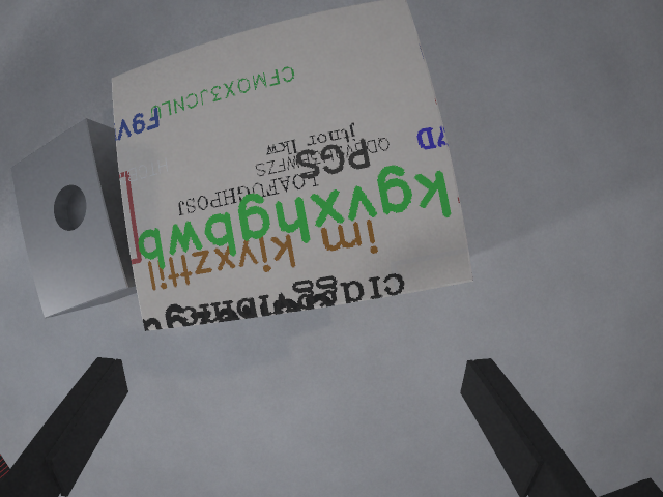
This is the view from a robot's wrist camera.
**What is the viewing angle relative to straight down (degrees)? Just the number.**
6

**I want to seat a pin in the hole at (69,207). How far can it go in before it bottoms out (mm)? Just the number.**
9

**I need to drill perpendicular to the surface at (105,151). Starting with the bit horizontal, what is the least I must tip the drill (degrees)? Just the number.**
0

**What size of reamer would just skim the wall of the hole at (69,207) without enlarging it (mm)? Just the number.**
20

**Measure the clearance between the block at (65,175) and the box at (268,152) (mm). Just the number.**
8

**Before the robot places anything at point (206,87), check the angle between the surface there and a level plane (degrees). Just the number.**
0

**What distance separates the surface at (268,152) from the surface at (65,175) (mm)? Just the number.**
92

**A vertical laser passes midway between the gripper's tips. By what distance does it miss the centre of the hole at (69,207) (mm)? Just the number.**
115

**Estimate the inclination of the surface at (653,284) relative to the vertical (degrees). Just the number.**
90

